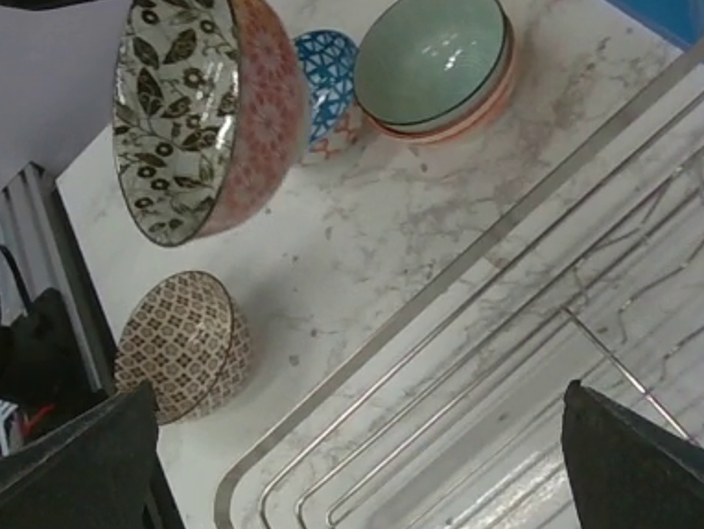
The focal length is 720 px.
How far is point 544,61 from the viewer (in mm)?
526

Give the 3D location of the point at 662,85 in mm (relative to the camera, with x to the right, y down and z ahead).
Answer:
(148, -85, 345)

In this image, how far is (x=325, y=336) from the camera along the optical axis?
52.7 centimetres

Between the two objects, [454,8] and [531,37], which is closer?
[454,8]

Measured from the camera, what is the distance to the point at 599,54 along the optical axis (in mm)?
504

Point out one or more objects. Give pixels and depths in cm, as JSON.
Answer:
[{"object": "held bowl", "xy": [187, 83], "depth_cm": 32.7}, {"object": "chrome rack", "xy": [627, 369], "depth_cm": 40.3}]

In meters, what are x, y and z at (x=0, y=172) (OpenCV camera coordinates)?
(-0.412, -0.108, 0.859)

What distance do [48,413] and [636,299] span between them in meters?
0.50

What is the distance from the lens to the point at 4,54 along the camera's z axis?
2.560 feet

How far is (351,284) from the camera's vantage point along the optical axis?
0.53m

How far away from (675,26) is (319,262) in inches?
11.58

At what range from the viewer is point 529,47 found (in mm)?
539

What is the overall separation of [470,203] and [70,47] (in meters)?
0.53

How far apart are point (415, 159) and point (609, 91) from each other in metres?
0.15

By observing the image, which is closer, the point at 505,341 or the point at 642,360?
the point at 642,360

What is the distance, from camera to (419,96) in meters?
0.53

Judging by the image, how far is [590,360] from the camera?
0.42m

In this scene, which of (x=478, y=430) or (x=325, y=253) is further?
(x=325, y=253)
